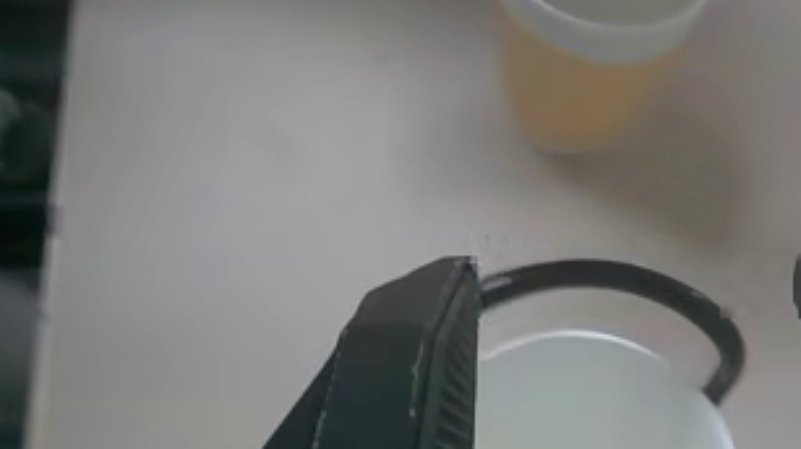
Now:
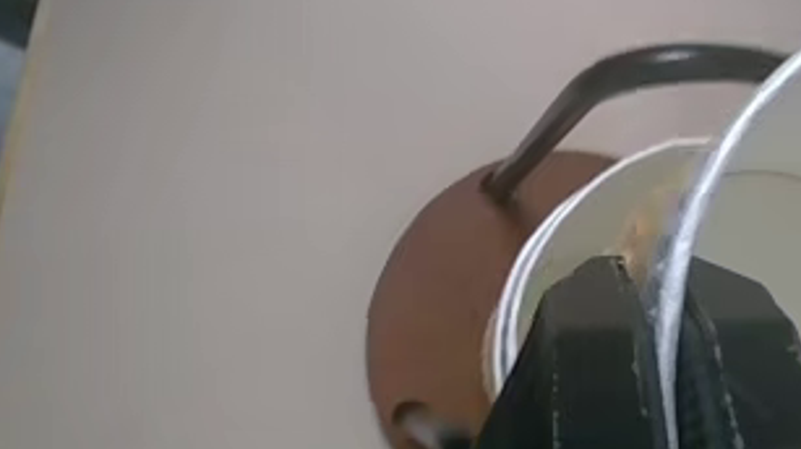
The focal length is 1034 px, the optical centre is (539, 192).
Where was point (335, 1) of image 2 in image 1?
[261, 343]
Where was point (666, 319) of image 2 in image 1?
moved
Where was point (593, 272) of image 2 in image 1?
on the gripper
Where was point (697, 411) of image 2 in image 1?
on the gripper
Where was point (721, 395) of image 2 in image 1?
on the gripper
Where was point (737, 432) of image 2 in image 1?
on the gripper
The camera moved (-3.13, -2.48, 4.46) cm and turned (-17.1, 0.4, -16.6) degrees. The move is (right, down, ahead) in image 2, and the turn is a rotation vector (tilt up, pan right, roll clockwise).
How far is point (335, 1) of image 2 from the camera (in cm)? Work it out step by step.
Match in image 1: (261, 343)
Lens distortion: small
Without the rotation = (261, 343) rotated by (17.1, -0.4, 16.6) degrees = (263, -52)
Disparity in x = 263 - 335 = -72 px
Pixels from centre = 263 - 539 = -276 px
Depth = (focal length * move right - pixels from centre * move ahead) / disparity = (1034 * (-3.13) - (-276) * 4.46) / (-72) = (-3236.42 - (-1230.96)) / (-72) = -2005.46 / (-72) = 27.9 cm
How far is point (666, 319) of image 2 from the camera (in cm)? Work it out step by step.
Match in image 1: it moved, so can't triangulate
Estimated depth: about 7.7 cm
